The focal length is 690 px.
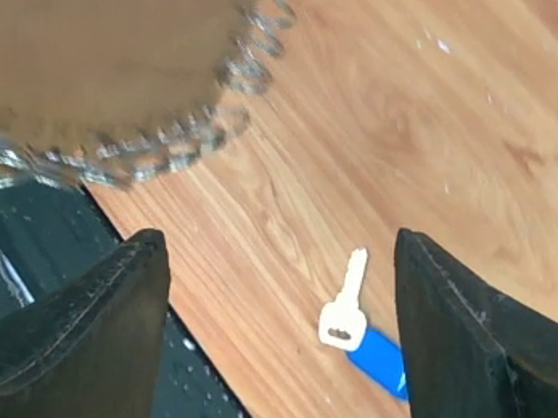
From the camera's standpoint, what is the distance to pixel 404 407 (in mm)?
366

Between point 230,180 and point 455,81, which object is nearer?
point 455,81

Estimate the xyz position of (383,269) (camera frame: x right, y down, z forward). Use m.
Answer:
(0.056, 0.032, 0.373)

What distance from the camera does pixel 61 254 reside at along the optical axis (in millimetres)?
414

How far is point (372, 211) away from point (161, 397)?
15.7cm

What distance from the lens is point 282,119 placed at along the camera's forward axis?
392mm

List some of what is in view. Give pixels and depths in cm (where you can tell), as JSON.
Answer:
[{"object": "key", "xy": [362, 328], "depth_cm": 37.0}, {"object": "keyring", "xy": [8, 20]}]

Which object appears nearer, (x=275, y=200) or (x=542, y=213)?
(x=542, y=213)

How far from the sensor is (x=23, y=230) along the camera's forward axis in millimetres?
419

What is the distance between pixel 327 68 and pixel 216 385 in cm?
18.7

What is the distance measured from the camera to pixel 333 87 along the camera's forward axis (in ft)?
1.269

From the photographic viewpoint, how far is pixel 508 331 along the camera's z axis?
8.8 centimetres

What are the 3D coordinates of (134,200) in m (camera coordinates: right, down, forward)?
(-0.085, -0.006, 0.409)

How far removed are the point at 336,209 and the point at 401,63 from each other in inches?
3.49

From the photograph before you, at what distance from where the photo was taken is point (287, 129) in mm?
391

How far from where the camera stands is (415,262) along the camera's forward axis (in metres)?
0.121

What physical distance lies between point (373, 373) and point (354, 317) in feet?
0.099
